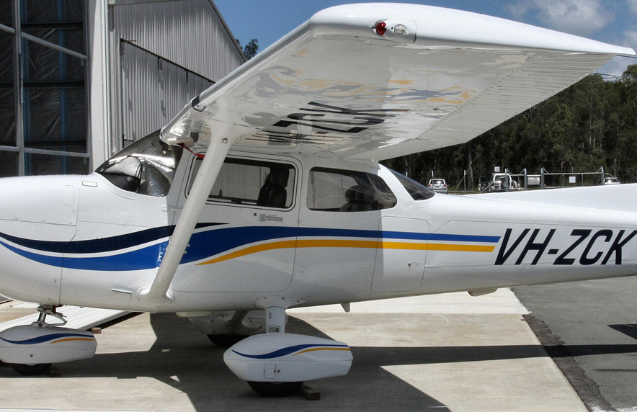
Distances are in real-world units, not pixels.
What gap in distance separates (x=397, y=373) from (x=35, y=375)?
10.2 feet

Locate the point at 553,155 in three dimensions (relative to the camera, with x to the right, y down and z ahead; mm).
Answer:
(22661, -4936, 68642)

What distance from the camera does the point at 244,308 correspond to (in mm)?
6505

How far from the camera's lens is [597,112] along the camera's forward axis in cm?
6722

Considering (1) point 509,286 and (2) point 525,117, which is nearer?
(1) point 509,286

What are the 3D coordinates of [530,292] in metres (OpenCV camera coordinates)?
(3.68, 1.49, 12.26)

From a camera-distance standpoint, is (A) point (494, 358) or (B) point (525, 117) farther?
(B) point (525, 117)

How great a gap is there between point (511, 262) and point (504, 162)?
69.5 m

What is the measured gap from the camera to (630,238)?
688 cm

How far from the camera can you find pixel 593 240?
22.4 feet

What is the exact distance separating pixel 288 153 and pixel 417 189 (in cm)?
128

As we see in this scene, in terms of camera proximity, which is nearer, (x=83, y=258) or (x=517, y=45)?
(x=517, y=45)

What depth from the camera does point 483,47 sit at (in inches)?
124

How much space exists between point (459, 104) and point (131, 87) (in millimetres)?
11011

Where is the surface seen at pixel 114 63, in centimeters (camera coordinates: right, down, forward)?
(-358, -251, 1353)

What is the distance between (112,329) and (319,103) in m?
5.30

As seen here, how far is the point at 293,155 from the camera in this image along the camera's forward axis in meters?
6.40

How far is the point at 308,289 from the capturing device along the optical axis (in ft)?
21.1

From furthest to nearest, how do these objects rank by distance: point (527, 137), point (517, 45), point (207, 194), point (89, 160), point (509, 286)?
point (527, 137), point (89, 160), point (509, 286), point (207, 194), point (517, 45)

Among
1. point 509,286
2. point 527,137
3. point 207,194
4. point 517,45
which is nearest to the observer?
point 517,45

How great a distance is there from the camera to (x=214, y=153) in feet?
17.7

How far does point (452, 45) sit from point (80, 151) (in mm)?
11660

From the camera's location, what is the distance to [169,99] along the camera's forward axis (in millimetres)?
16185
